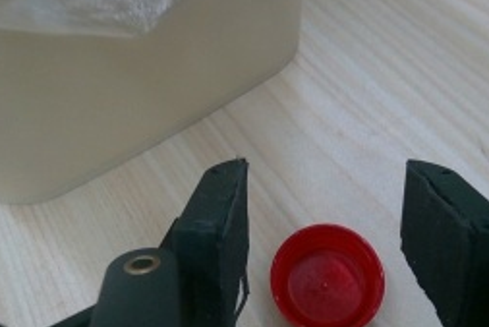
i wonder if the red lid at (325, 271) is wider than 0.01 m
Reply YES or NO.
YES.

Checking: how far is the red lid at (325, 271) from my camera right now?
0.13 m.

